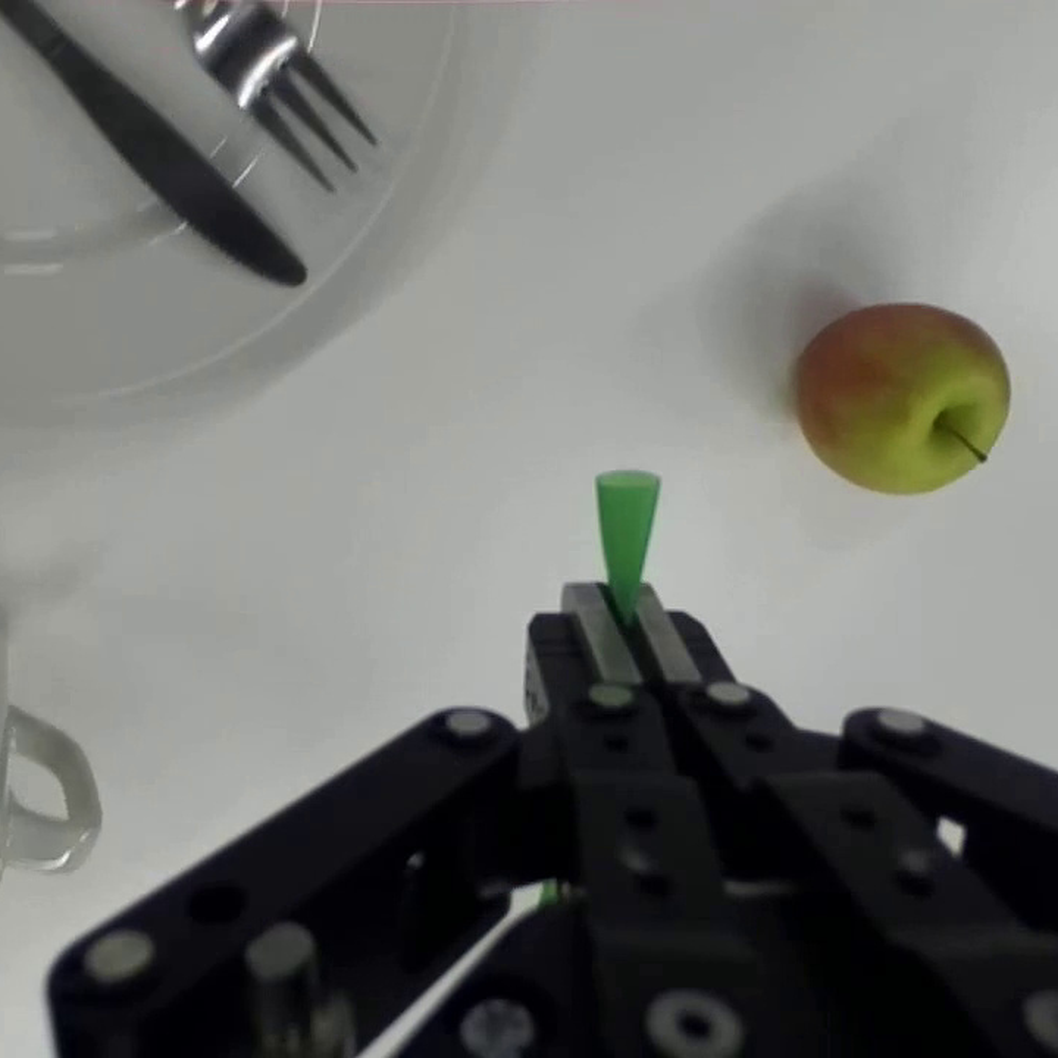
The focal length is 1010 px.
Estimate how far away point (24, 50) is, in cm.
28.1
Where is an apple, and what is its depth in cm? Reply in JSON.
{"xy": [901, 372], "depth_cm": 33.6}
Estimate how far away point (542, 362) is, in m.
0.37
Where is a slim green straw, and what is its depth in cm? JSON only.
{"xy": [626, 519], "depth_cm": 15.5}
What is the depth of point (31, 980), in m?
0.45
